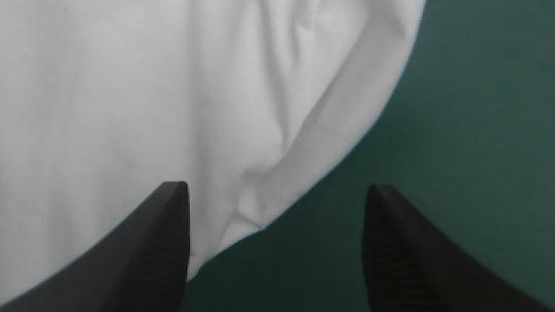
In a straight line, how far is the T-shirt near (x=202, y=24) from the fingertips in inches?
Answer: 3.3 in
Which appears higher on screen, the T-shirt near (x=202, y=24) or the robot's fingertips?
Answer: the T-shirt near (x=202, y=24)
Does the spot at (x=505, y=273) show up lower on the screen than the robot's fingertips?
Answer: yes
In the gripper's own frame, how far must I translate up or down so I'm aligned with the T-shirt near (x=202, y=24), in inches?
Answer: up by 1.2 in
